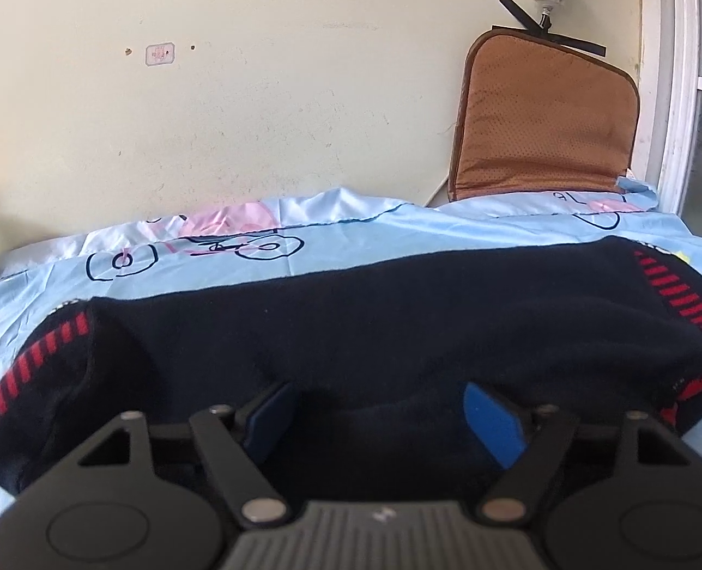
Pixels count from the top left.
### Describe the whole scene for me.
A dark garment with red-striped edging lies on a light blue printed sheet, with the gripper's two jaws in front of it. Behind it is a pale wall, with a brown padded panel standing upright at the right.

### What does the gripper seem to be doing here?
It seems to be handling a piece of clothing laid on a bed, perhaps to fold it.

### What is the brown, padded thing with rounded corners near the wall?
Something like a seat cushion or padded chair back

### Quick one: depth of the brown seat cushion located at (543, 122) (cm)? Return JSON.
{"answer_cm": 48.1}

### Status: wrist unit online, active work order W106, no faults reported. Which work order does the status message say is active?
The active work order is W106.

